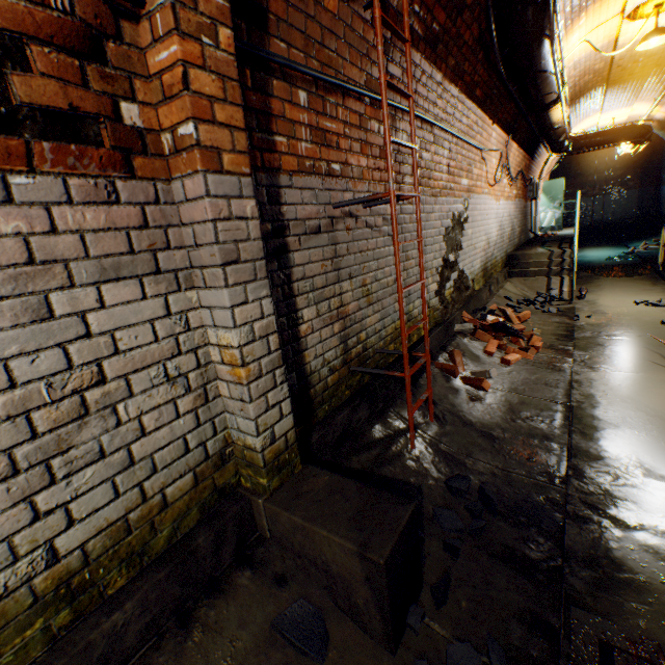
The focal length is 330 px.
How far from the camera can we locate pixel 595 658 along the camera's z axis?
1.45 m

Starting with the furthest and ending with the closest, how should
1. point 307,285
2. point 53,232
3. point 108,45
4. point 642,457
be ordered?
point 642,457 → point 307,285 → point 108,45 → point 53,232

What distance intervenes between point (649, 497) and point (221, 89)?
3.45m

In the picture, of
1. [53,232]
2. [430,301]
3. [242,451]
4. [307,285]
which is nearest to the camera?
[53,232]

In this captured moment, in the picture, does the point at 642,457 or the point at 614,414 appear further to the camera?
the point at 614,414

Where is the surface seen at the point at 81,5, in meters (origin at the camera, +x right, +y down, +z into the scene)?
(-0.82, -1.07, 1.08)

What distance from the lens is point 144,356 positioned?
1.39 m

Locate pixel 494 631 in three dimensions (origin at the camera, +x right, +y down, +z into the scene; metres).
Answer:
(0.74, 1.37, 1.52)

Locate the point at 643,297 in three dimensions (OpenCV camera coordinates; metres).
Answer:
(6.25, -0.70, 6.68)

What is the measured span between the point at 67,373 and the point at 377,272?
236cm

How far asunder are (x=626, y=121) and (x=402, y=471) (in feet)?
58.4

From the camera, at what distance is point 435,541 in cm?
194

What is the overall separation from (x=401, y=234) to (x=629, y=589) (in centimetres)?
296

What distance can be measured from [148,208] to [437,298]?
360 centimetres

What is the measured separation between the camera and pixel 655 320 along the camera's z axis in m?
5.38

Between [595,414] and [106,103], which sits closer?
[106,103]

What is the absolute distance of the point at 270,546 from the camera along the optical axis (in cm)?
174

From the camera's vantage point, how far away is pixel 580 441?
2877mm

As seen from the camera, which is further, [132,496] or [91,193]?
[132,496]

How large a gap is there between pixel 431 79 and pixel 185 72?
312cm

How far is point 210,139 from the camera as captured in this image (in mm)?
1319

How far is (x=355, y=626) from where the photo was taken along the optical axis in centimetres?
154

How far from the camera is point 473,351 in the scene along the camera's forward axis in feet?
14.0
